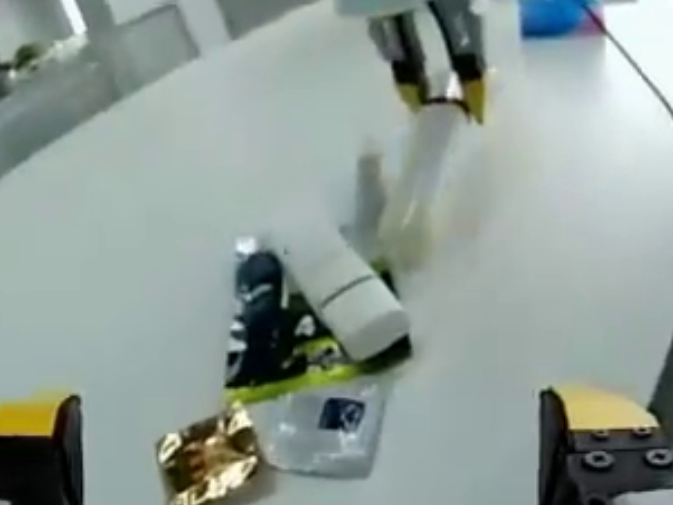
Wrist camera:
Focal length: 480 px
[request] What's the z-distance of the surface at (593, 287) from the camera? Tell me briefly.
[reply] I'd estimate 26.1 cm.
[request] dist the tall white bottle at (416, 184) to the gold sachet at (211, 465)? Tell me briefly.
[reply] Roughly 23.4 cm.
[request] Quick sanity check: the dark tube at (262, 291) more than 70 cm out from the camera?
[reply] nope
